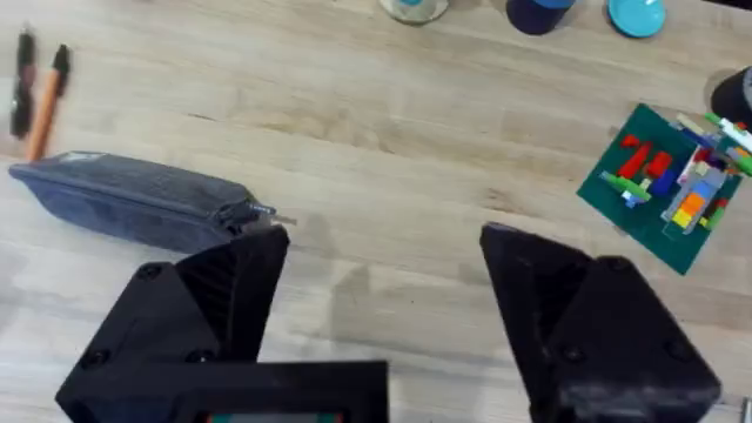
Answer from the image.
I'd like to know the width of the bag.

Somewhere near 8.3 centimeters.

